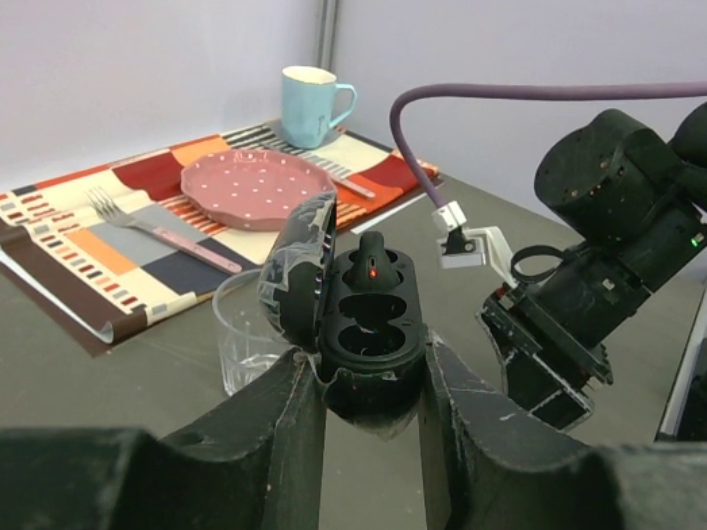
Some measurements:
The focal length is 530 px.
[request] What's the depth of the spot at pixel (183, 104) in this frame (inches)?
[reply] Its depth is about 31.8 in.
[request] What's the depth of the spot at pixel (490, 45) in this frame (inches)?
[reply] Its depth is about 31.3 in.
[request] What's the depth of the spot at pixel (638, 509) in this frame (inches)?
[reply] Its depth is about 1.2 in.
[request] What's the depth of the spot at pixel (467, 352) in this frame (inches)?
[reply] Its depth is about 20.0 in.
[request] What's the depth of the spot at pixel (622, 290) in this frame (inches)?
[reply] Its depth is about 13.3 in.
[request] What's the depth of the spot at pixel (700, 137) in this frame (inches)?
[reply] Its depth is about 12.8 in.
